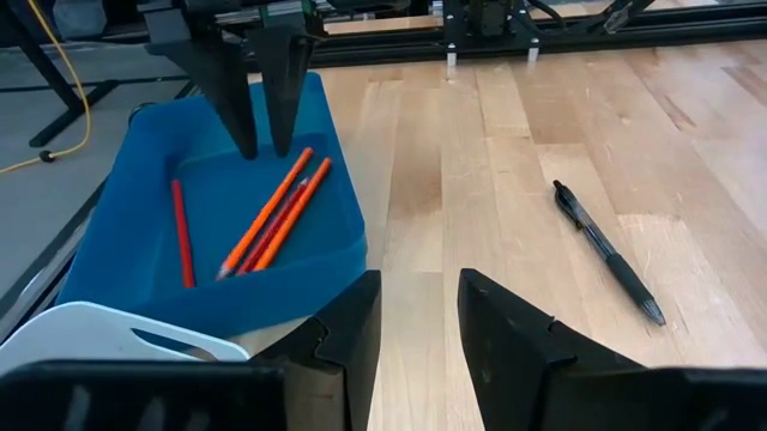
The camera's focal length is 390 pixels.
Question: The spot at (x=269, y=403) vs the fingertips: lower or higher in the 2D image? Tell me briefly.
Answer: In the 2D image, the spot at (x=269, y=403) appears lower than the fingertips.

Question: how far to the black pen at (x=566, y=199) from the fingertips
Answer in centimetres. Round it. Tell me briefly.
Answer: approx 25 centimeters

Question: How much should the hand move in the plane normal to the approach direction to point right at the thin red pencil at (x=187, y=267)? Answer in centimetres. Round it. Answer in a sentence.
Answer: The gripper should go 17 centimeters left and 9 centimeters down.

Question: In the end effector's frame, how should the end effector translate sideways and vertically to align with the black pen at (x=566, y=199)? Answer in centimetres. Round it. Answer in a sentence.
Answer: The in-plane displacement from the gripper axis to the black pen at (x=566, y=199) amounts to 14 centimeters right and 4 centimeters down.

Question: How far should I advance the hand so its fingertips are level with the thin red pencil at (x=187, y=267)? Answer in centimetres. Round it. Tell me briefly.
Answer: 19 centimeters along the approach axis.

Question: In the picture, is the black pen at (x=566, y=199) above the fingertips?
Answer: Yes.

